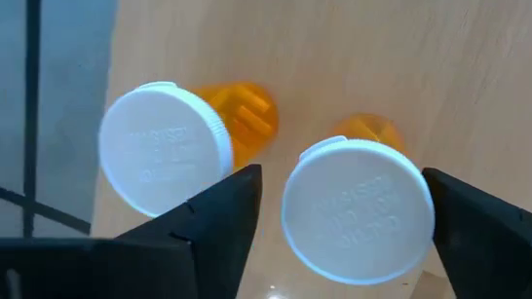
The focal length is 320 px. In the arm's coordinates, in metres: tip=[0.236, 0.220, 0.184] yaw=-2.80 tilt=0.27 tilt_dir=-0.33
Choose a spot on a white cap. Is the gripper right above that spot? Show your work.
White cap: pixel (165, 139)
Spot straight below the gripper: (342, 181)
Error right in the picture ≈ -0.056 m
Error up in the picture ≈ 0.016 m
Picture right, in the arm's axes = (cos(yaw), sin(yaw)) = (cos(-2.80), sin(-2.80)) = (-0.942, -0.335)
Picture up, in the arm's axes = (-sin(yaw), cos(yaw)) = (0.335, -0.942)
Move = error right × picture right + error up × picture up = -0.056 × (-0.942, -0.335) + 0.016 × (0.335, -0.942) = (0.058, 0.004) m
Goal = tip + move = (0.236, 0.220) + (0.058, 0.004) = (0.294, 0.224) m
Length of the move = √(0.058² + 0.004²) = 0.058 m
Lined up (within 0.02 m)? 0.058 ≥ 0.02, so no
